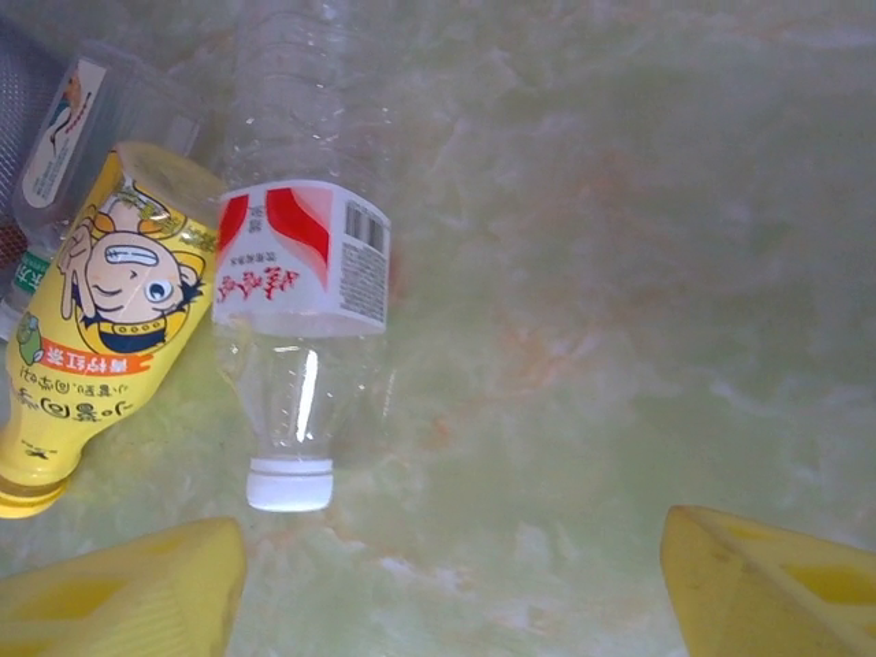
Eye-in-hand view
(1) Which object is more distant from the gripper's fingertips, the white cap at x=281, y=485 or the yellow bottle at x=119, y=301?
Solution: The yellow bottle.
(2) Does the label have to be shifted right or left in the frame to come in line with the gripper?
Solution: Right.
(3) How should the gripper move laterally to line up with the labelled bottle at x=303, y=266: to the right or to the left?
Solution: Left.
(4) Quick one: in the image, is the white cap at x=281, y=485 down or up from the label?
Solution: Down.
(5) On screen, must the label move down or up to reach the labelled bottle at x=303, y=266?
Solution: Down.
